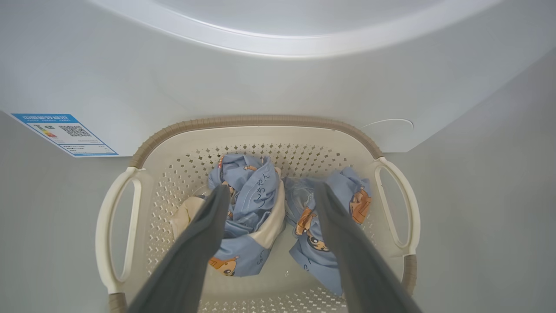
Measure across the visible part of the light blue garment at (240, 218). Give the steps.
Actual span ≈ 14.0 cm
Endpoints: (236, 275), (246, 155)
Apparent span = √((246 − 236)² + (275 − 155)²) = 120 px
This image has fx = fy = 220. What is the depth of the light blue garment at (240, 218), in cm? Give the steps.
Depth = focal length × actual span / apparent span = 220 × 14.0 / 120 = 25.7 cm
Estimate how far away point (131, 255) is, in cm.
19.4
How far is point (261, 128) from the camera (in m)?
0.268
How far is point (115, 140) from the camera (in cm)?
28.2
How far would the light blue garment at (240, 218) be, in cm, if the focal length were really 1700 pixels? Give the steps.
Depth = focal length × actual span / apparent span = 1700 × 14.0 / 120 = 198.3 cm
